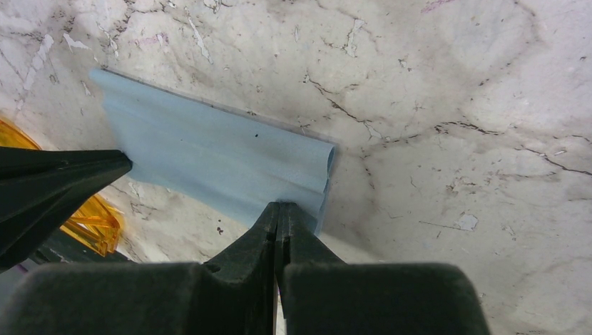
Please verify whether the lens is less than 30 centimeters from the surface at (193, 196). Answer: Yes.
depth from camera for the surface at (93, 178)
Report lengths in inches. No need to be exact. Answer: Around 7 inches.
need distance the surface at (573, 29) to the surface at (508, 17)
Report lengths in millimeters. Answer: Around 16 millimeters.
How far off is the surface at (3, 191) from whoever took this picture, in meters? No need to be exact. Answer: Around 0.13 meters.
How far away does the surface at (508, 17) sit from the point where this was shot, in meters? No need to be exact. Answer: Around 0.08 meters.
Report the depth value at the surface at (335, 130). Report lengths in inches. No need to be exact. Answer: Around 5 inches.
